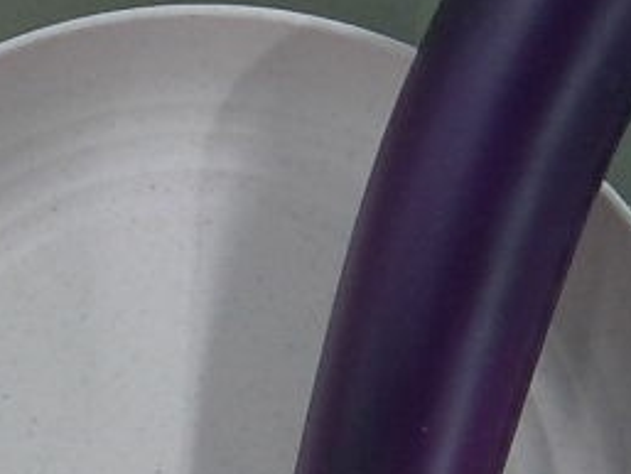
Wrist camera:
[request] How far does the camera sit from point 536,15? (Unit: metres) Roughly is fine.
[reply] 0.23 m
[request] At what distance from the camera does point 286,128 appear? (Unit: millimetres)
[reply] 268 mm
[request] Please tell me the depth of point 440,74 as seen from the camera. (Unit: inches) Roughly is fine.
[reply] 9 in
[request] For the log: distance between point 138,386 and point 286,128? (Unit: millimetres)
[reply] 69 mm
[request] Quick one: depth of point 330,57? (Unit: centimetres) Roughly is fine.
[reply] 26 cm
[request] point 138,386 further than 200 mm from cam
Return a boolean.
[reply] true
